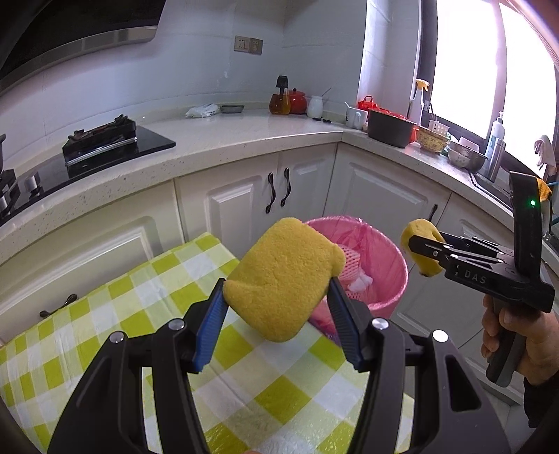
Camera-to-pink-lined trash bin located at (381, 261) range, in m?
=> 0.429
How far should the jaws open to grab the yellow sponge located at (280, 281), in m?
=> 0.049
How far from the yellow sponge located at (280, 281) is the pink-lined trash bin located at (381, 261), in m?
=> 0.390
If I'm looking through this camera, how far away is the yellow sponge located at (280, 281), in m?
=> 0.112
